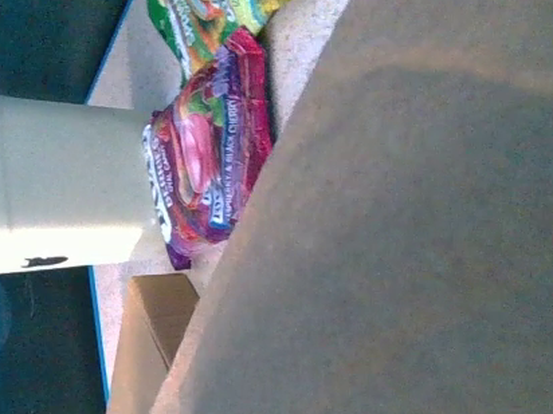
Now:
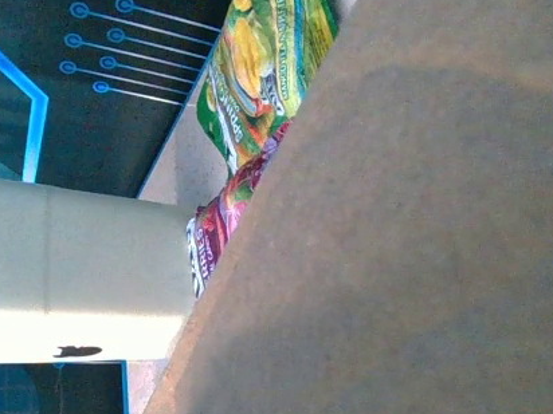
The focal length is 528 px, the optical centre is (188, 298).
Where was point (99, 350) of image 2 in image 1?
[66, 259]
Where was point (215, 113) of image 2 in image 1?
[165, 9]
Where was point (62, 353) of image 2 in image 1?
[29, 263]
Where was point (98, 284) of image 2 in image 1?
[59, 197]
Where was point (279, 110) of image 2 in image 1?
[230, 16]
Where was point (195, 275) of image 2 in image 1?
[153, 184]
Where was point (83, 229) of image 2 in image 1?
[39, 141]
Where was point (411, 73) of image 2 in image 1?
on the gripper
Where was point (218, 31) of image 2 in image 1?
out of view
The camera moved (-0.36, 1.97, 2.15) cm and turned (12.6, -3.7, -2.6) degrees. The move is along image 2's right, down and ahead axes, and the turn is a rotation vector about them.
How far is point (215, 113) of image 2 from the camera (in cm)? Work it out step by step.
In image 1: (165, 9)
Lens distortion: small
Corrected for the turn = (165, 9) rotated by (-12.6, 3.7, 2.6) degrees = (209, 146)
Disparity in y = 146 - 113 = 33 px
Pixels from centre = 146 - 298 = -152 px
Depth = (focal length * move down - pixels from centre * move ahead) / disparity = (528 * 1.97 - (-152) * 2.15) / 33 = (1040.16 - (-326.8)) / 33 = 1366.96 / 33 = 41.4 cm
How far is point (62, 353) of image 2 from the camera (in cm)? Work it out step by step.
In image 1: (29, 263)
Lens distortion: small
Corrected for the turn = (29, 263) rotated by (-12.6, 3.7, 2.6) degrees = (64, 373)
Disparity in y = 373 - 353 = 20 px
Pixels from centre = 373 - 298 = 75 px
Depth = (focal length * move down - pixels from centre * move ahead) / disparity = (528 * 1.97 - 75 * 2.15) / 20 = (1040.16 - 161.25) / 20 = 878.91 / 20 = 43.9 cm
